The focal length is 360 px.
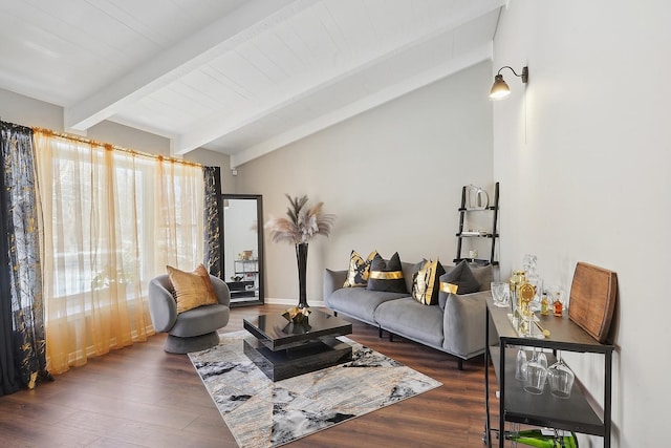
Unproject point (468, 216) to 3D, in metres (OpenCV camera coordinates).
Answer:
(1.71, -0.09, 4.62)

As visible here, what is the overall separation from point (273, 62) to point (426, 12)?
1.47m

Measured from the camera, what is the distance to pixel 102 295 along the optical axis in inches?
149

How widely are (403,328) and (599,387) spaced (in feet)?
7.57

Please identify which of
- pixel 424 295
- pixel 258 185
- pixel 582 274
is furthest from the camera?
pixel 258 185

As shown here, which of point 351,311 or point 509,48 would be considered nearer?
point 509,48

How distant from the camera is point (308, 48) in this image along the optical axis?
3350 millimetres

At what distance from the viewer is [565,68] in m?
1.71

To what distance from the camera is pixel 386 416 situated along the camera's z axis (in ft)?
8.11

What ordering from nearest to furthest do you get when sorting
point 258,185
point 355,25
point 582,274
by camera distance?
1. point 582,274
2. point 355,25
3. point 258,185

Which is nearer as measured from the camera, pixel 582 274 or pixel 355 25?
pixel 582 274

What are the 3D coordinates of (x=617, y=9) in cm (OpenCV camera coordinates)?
(96, -73, 121)

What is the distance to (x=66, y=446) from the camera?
2197mm

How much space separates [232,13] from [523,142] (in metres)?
2.36

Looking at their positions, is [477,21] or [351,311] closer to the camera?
[477,21]

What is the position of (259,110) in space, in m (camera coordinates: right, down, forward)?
(-0.89, -1.32, 4.19)

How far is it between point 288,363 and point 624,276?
2.56 m

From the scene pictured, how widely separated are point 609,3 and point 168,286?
4250mm

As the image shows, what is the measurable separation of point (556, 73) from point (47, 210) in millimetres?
4056

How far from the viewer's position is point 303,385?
2.94 m

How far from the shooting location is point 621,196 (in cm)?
121

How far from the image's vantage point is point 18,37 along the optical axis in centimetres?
246

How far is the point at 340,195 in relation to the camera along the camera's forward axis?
555cm
